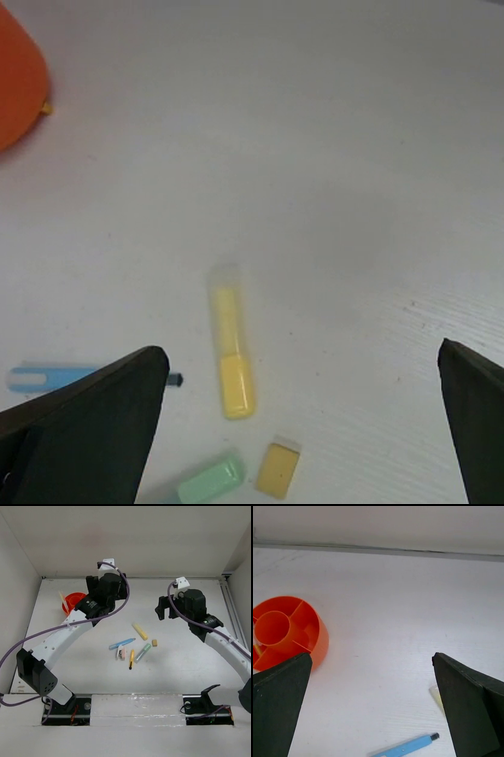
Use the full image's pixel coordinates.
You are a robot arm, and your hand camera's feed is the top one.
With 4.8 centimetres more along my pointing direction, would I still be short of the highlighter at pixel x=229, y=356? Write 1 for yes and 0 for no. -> 1
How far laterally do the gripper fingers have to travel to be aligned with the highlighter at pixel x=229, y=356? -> 6.3 centimetres left
